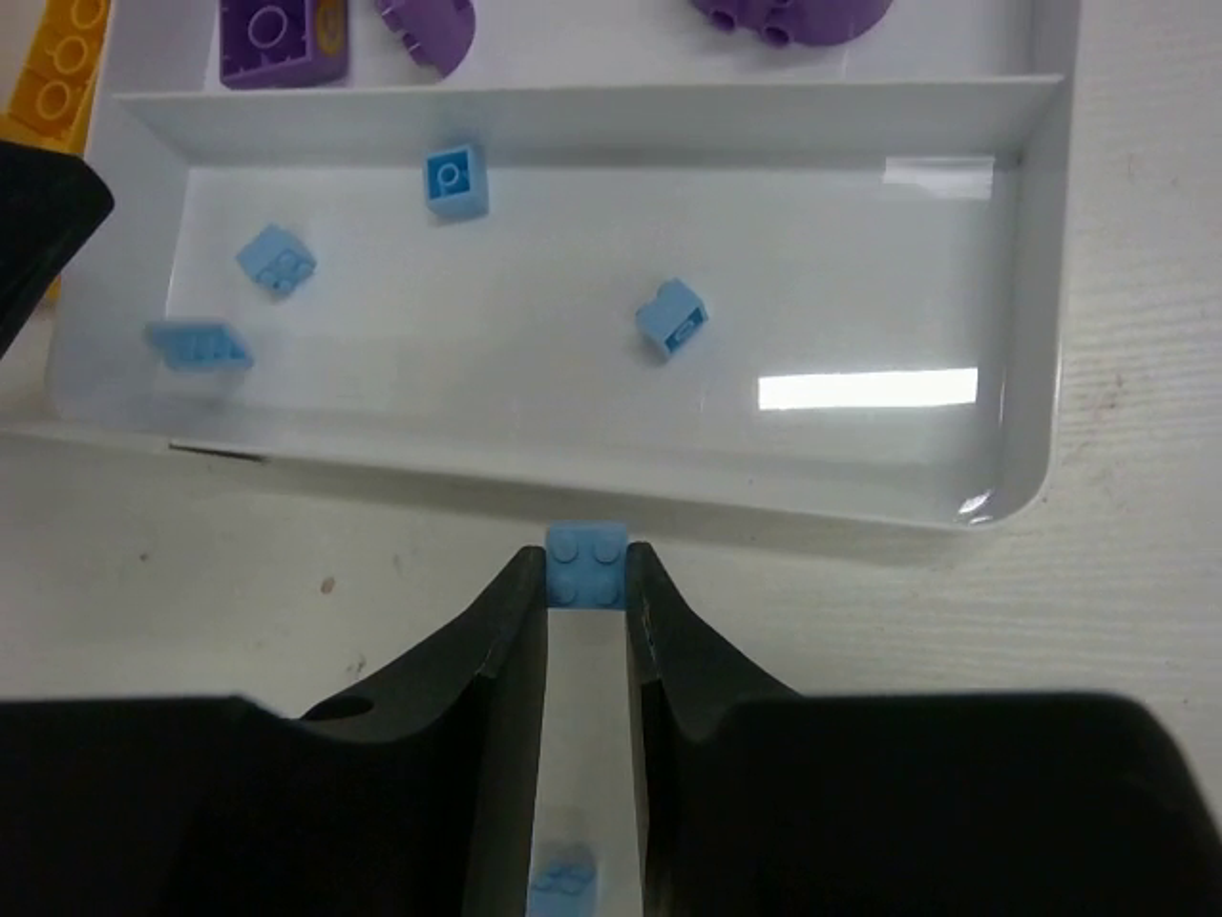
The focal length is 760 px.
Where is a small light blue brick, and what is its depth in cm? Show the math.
Position in the image: (589, 558)
Edge pixels: (587, 522), (587, 608)
Span in the image = 608 − 522 = 86 px
Real span ≈ 1.6 cm
Distance = focal length × real span / span in the image = 760 × 1.6 / 86 = 14.1 cm
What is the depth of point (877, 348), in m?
0.199
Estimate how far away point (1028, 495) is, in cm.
16.0
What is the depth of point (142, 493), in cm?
25.1
